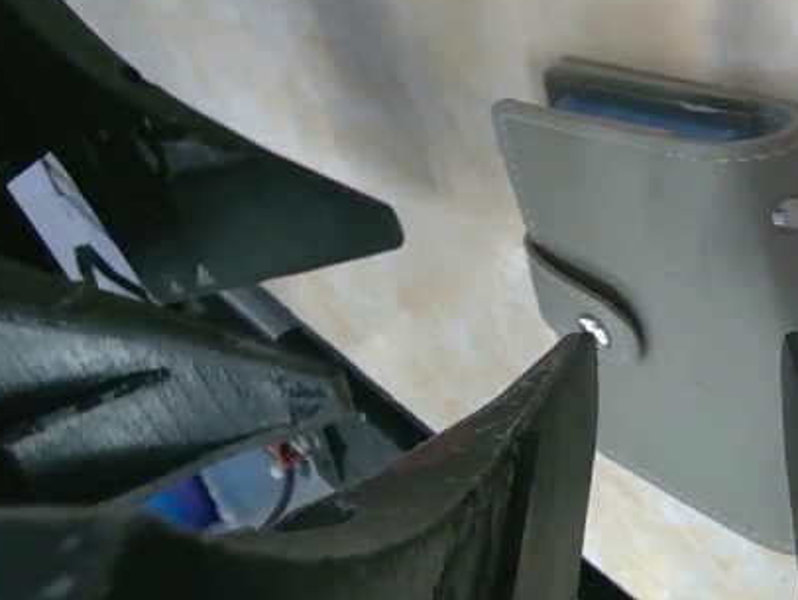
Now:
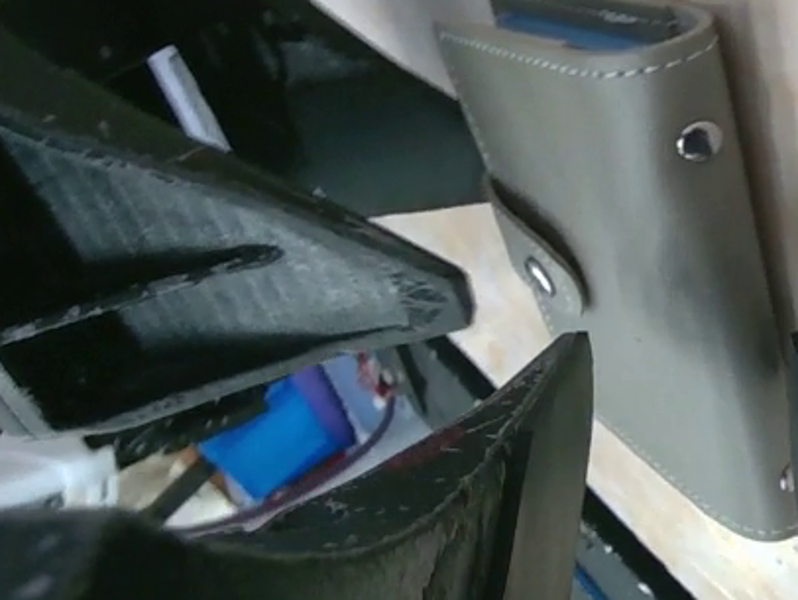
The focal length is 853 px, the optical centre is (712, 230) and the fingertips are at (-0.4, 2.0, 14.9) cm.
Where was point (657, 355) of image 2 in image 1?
[711, 394]
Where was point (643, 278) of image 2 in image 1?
[712, 329]
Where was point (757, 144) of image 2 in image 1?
out of view
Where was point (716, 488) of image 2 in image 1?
[747, 507]
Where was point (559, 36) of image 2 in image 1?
[632, 120]
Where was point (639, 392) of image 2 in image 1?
[678, 427]
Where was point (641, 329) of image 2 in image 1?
[701, 373]
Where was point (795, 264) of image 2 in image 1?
out of view
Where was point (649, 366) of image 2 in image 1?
[699, 405]
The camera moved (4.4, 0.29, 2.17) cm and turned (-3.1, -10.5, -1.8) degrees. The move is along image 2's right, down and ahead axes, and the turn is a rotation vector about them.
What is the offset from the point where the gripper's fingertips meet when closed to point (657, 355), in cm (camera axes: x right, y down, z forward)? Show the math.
Match in image 1: (711, 394)
Lens distortion: small
Without the rotation = (711, 394) rotated by (3.1, 10.5, 1.8) degrees = (864, 351)
Shift in x = 864 - 657 = 207 px
Pixels from centre = 864 - 712 = 152 px
Depth = (focal length · move right - pixels from centre · move ahead) / shift = (853 · 4.4 - 152 · 2.17) / 207 = (3753.2 - 329.84) / 207 = 3423.36 / 207 = 16.5 cm
Right of the camera = (x - centre x) · depth / focal length = (657 - 712) · 16.5 / 853 = -1.1 cm
Down from the camera = (y - centre y) · depth / focal length = (355 - 230) · 16.5 / 853 = 2.4 cm
Offset = (right, down, depth) - fingertips = (-1.1, 2.4, 16.5) - (-0.4, 2.0, 14.9) = (-0.7, 0.4, 1.6) cm
Between the fingers? maybe
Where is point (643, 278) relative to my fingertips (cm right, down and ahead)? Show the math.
Match in image 1: (712, 329)
Lens distortion: small
Without the rotation = (712, 329) rotated by (3.1, 10.5, 1.8) degrees = (867, 286)
Shift in x = 867 - 643 = 224 px
Pixels from centre = 867 - 712 = 155 px
Depth = (focal length · move right - pixels from centre · move ahead) / shift = (853 · 4.4 - 155 · 2.17) / 224 = (3753.2 - 336.35) / 224 = 3416.85 / 224 = 15.3 cm
Right of the camera = (x - centre x) · depth / focal length = (643 - 712) · 15.3 / 853 = -1.2 cm
Down from the camera = (y - centre y) · depth / focal length = (278 - 230) · 15.3 / 853 = 0.9 cm
Offset = (right, down, depth) - fingertips = (-1.2, 0.9, 15.3) - (-0.4, 2.0, 14.9) = (-0.8, -1.1, 0.4) cm
Between the fingers? maybe
